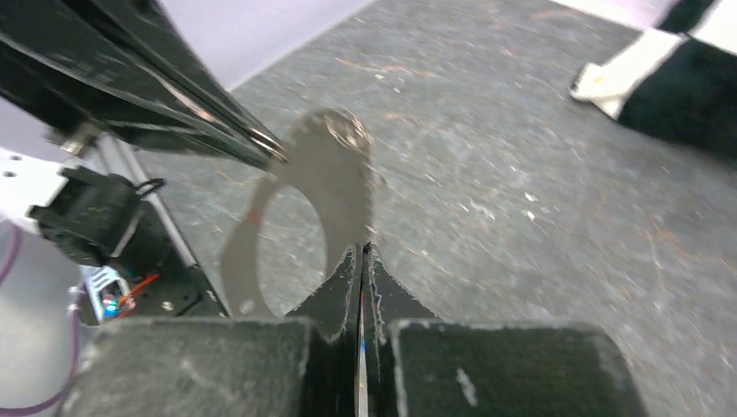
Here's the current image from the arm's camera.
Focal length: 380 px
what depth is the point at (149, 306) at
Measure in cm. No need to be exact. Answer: 44
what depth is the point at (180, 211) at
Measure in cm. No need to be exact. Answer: 53
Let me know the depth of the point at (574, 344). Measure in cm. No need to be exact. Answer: 3
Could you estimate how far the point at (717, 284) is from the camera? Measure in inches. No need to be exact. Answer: 14
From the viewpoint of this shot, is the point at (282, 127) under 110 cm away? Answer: yep
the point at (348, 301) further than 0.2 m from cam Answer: nope
